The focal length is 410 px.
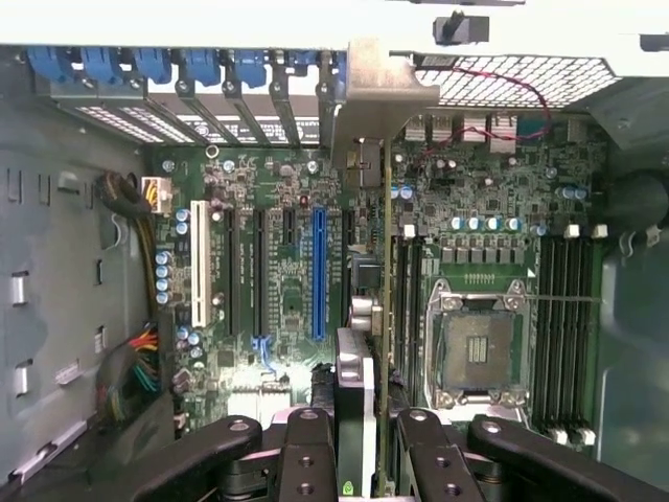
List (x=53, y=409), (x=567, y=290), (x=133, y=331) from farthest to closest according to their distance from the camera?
(x=567, y=290), (x=133, y=331), (x=53, y=409)

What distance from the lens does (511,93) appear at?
0.733 ft

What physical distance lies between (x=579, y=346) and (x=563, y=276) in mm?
53

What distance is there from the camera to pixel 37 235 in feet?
0.59

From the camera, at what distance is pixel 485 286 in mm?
296

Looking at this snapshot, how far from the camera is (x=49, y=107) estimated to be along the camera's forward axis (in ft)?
0.61

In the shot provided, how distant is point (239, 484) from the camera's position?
9.2 centimetres

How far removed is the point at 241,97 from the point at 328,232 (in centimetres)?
12.6

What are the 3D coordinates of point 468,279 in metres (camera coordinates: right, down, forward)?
(0.097, 0.017, 0.295)

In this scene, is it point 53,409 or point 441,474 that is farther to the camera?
point 53,409

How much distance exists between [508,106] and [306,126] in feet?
0.41

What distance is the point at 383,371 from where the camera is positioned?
128mm

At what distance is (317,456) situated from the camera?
0.09m

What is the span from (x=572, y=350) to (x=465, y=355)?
0.260 ft

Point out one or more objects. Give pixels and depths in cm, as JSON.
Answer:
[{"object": "motherboard", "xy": [282, 272], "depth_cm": 29.1}, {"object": "gpu", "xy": [363, 418], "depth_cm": 12.3}]

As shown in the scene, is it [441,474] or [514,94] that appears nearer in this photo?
[441,474]

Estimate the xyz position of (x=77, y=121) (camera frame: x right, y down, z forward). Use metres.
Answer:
(-0.131, -0.068, 0.208)

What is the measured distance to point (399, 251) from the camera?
0.29m
